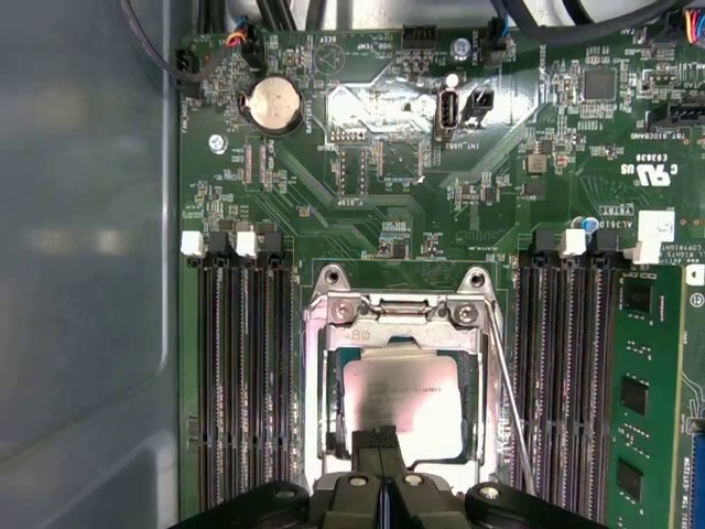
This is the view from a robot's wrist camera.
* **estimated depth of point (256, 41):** 15.9 centimeters
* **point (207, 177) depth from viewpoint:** 17.4 centimeters
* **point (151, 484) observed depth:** 16.9 centimeters
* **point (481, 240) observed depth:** 16.7 centimeters
